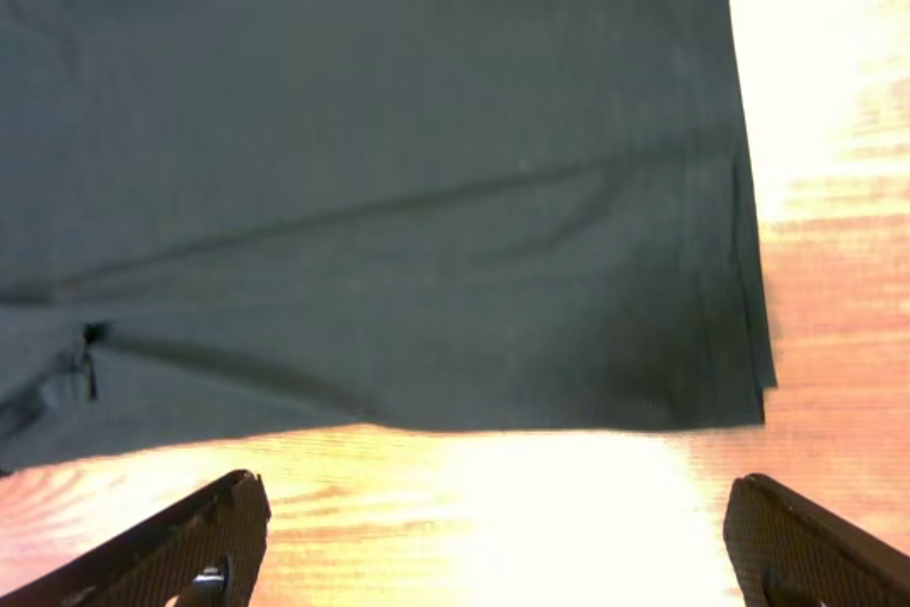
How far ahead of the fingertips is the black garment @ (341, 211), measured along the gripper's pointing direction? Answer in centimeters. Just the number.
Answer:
22
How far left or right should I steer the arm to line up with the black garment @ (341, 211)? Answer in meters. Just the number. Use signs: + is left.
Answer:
0.09
